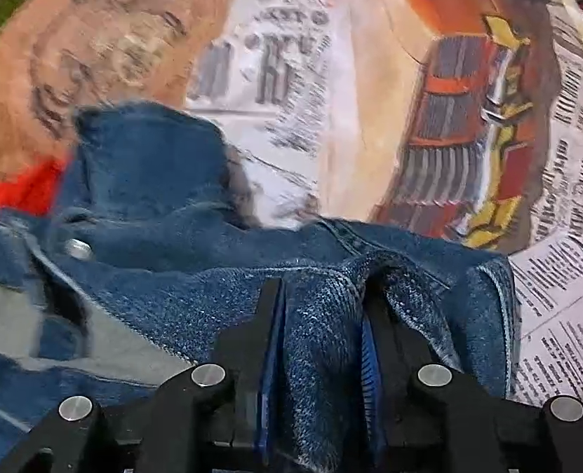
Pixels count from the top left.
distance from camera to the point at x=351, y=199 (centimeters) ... 26.6
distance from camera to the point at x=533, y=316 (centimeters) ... 18.1
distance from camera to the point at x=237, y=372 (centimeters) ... 8.2
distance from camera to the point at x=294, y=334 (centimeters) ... 9.6
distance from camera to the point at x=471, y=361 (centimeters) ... 14.4
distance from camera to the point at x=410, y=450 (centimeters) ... 6.6
